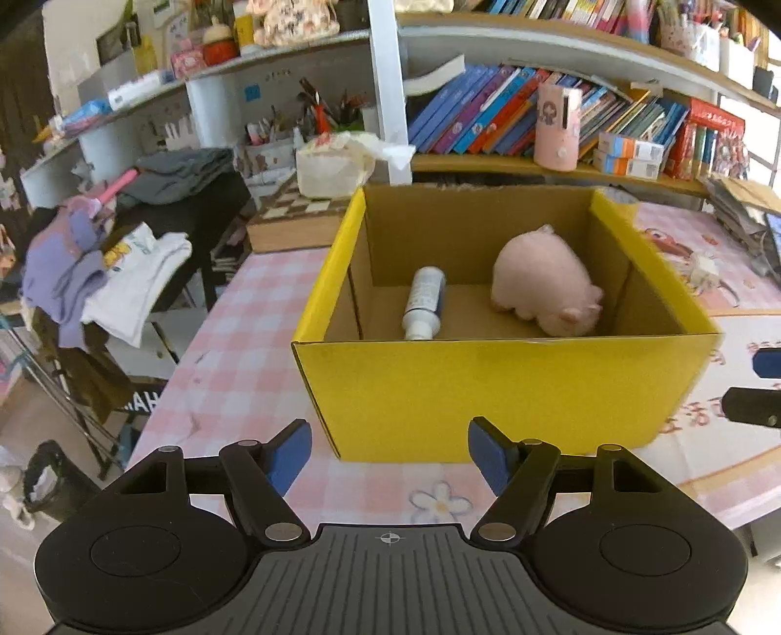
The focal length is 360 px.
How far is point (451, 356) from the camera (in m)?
0.16
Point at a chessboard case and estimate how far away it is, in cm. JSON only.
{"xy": [293, 220], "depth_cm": 45.2}
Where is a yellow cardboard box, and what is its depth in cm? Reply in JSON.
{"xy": [488, 391], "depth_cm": 18.0}
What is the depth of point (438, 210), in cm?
32.8
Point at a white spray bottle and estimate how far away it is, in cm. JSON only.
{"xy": [425, 303], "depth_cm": 31.5}
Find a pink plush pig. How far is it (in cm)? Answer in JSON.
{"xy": [542, 284], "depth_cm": 28.4}
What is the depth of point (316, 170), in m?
0.45
